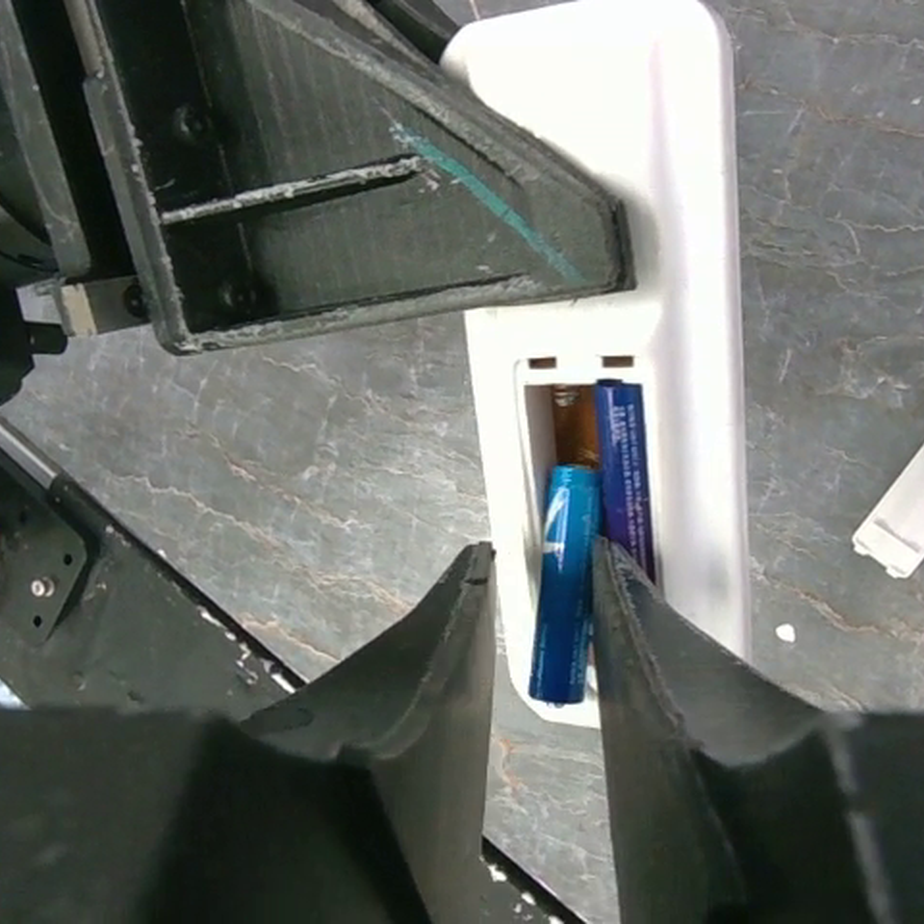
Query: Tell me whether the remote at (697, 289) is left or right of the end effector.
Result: right
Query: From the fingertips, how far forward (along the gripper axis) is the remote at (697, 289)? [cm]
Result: 2.4
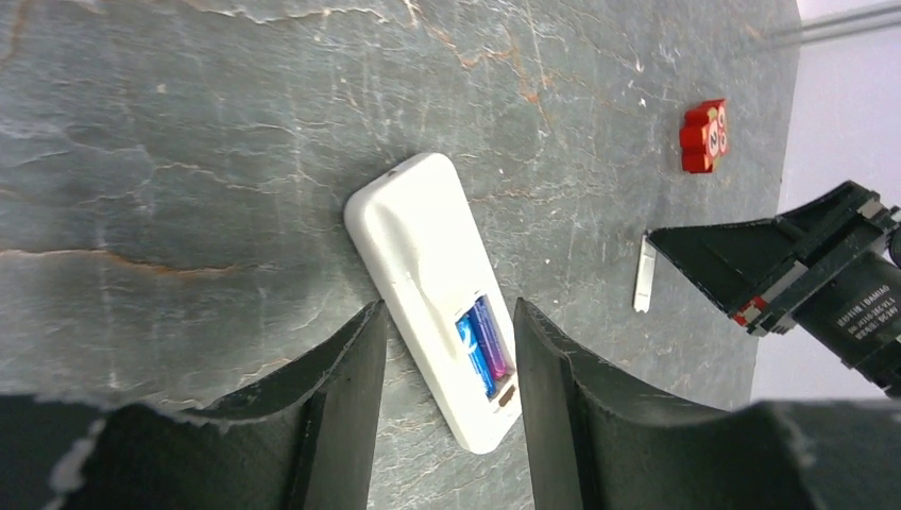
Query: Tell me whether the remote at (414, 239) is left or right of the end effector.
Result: left
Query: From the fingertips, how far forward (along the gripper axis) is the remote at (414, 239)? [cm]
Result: 2.8
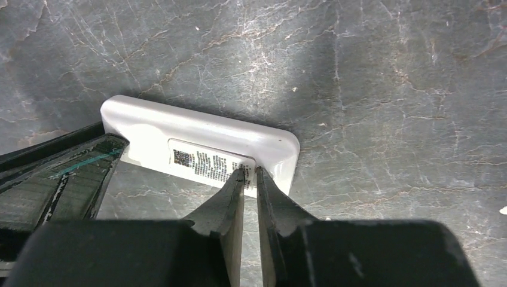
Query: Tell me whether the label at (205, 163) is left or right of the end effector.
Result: left
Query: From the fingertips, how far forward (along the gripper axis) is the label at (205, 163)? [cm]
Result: 1.0
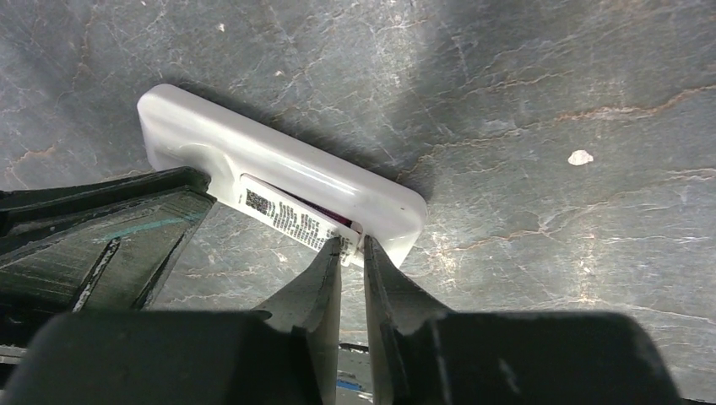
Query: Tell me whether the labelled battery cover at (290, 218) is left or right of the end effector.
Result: left
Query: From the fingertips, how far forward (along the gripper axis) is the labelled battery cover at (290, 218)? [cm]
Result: 1.1
